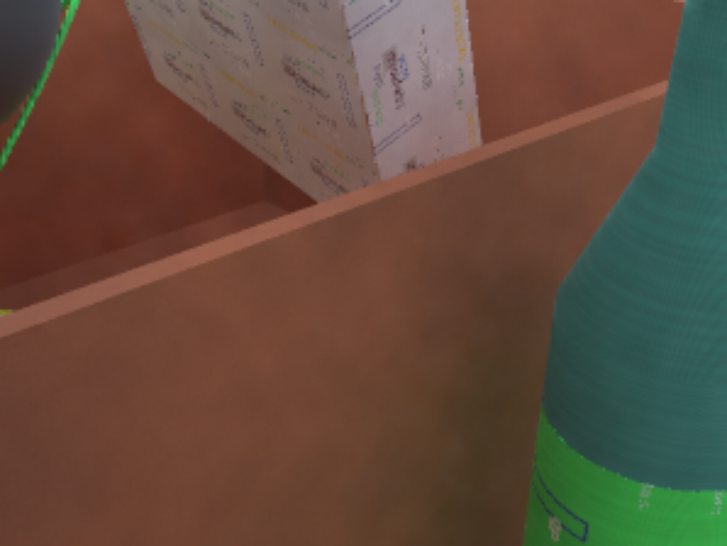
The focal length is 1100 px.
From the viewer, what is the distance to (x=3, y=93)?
0.47 meters

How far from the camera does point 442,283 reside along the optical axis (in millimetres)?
351

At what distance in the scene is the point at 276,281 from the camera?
29.5 centimetres

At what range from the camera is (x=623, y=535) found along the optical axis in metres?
0.33

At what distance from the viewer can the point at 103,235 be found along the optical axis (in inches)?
29.22

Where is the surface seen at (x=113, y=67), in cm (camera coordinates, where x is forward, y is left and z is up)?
(69.9, 15.9, 13.1)

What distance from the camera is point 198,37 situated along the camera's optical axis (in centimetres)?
56.0

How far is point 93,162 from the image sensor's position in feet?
2.35

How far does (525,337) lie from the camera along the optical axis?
401mm

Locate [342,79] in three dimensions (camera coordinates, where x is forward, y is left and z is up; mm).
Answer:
(460, 9, 81)
